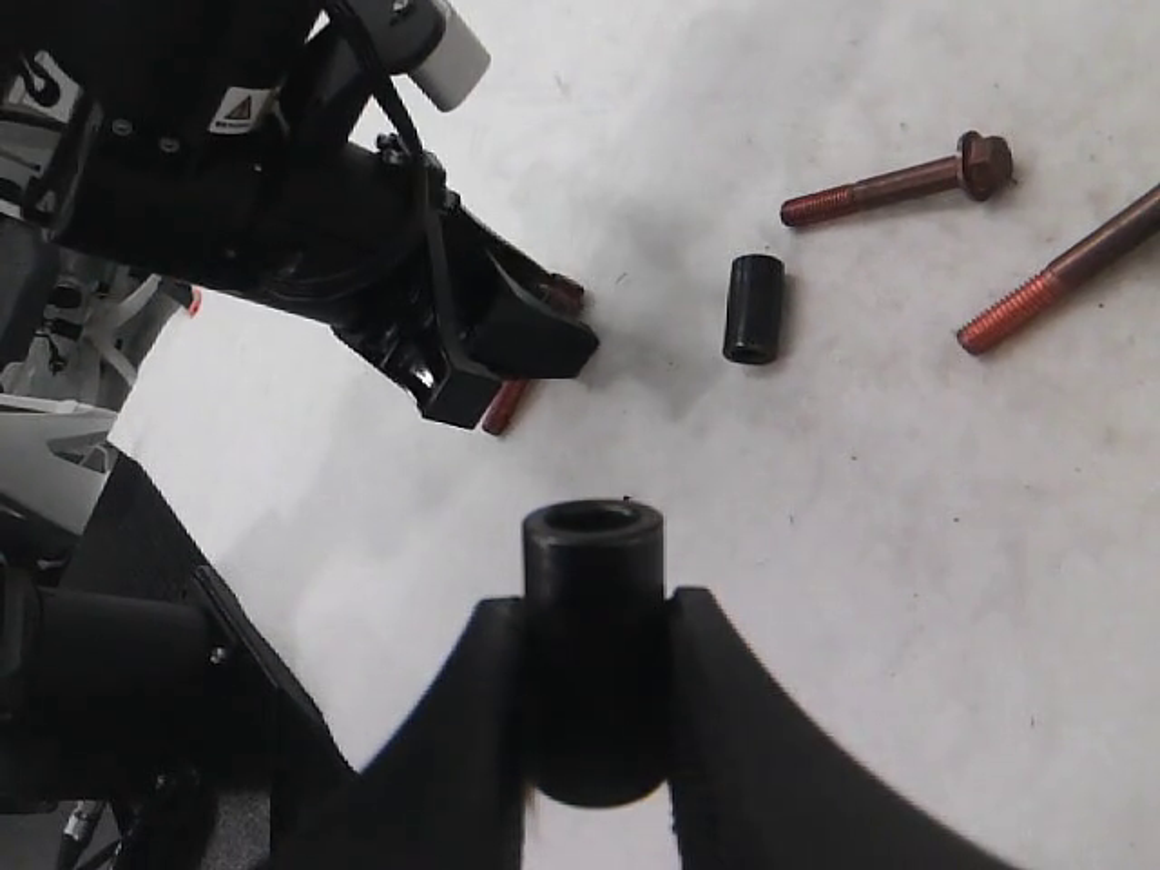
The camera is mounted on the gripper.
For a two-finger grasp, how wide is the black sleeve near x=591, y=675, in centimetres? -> 1.7 cm or so.
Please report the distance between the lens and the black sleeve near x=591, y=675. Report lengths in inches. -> The black sleeve near x=591, y=675 sits about 4.1 in away.
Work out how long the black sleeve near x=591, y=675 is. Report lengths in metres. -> Around 0.037 m, longest side.
